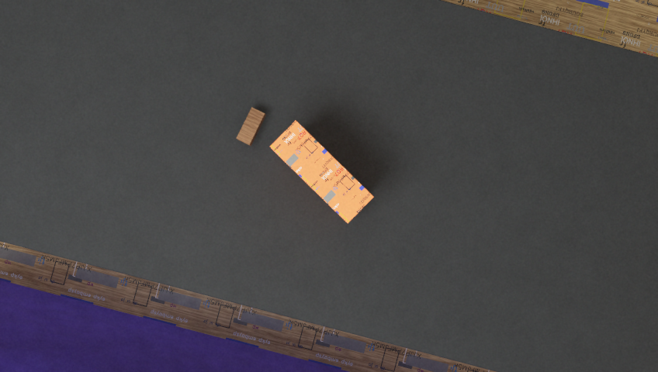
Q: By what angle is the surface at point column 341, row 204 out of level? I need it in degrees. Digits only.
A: 0
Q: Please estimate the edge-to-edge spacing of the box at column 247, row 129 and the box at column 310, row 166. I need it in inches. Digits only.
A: 2
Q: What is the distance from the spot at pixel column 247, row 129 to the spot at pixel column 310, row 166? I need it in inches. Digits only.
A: 7
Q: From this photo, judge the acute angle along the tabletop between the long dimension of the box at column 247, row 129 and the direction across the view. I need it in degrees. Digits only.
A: 64
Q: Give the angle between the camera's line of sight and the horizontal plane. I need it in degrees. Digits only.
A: 88
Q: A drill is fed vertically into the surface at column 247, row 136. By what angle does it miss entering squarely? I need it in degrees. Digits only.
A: 0
